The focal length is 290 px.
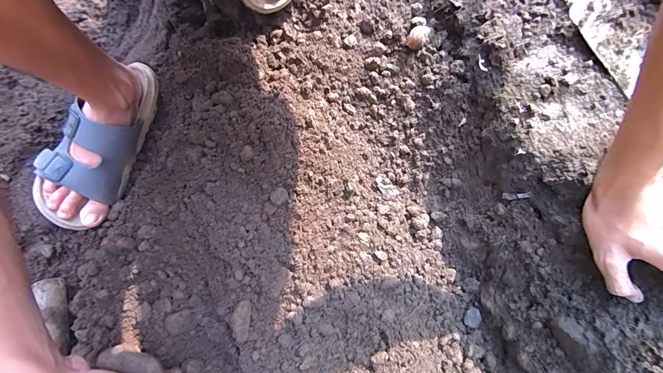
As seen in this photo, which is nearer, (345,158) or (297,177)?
(297,177)

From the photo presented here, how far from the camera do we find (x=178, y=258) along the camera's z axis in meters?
0.37

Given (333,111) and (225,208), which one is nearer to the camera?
(225,208)

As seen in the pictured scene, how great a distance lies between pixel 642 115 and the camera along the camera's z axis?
0.757 ft

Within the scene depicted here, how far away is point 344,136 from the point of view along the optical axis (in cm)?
39.8

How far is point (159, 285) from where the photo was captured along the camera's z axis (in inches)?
15.04

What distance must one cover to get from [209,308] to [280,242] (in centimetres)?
13.0

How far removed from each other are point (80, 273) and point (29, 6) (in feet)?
1.12

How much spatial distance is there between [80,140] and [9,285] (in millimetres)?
233

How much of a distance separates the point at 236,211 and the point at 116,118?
24.2cm

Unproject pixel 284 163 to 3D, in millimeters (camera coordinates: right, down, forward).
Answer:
(-54, -26, 335)

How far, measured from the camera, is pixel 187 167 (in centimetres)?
39.6

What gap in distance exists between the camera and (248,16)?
437 millimetres

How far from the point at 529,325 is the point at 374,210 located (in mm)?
236

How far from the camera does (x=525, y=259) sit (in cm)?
36.1

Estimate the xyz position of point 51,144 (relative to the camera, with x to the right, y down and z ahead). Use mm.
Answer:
(-444, -67, 461)

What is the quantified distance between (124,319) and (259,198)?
239 millimetres

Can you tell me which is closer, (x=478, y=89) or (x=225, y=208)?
(x=225, y=208)

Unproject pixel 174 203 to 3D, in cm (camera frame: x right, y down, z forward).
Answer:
(-20.5, 2.3, 38.0)

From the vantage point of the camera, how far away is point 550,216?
34.8 cm

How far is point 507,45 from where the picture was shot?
1.187 feet
